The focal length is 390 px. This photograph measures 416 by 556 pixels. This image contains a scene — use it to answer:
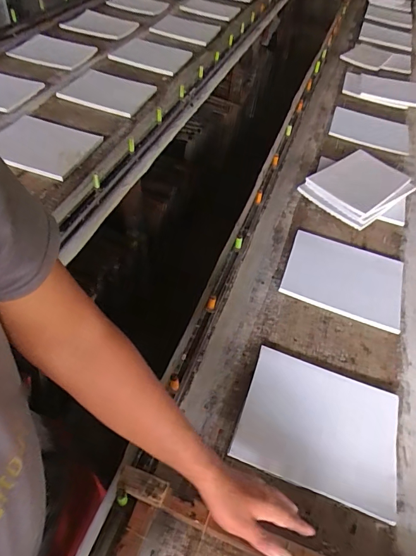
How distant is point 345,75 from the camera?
1.566 metres

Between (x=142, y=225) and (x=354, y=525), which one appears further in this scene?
(x=142, y=225)

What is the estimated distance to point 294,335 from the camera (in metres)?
0.808

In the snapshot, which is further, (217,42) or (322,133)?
(217,42)

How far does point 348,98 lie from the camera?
1.421 metres

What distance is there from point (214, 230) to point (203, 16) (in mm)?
916

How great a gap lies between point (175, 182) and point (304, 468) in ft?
4.121

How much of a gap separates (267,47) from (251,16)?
791mm

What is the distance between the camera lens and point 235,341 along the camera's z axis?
78.4 centimetres

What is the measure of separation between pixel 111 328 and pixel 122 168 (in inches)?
25.74

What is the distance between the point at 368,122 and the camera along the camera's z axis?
1.387m

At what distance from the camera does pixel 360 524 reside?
23.39 inches

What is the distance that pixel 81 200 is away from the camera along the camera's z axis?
0.940 meters

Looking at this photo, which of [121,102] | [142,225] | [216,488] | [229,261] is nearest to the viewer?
[216,488]

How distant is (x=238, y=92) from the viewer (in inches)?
83.03

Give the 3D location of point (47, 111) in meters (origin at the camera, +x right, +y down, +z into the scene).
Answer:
(-0.474, -0.492, 1.155)

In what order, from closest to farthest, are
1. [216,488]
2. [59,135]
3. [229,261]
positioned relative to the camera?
[216,488] < [229,261] < [59,135]

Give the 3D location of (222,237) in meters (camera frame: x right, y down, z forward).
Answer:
(0.058, -0.163, 1.587)

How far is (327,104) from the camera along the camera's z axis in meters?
1.371

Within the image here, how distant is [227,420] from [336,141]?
38.08 inches

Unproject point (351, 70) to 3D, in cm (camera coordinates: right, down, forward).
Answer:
(57.4, -83.0, 156.8)

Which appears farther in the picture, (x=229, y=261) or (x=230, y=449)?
(x=229, y=261)

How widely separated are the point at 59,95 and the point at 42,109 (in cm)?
7.4
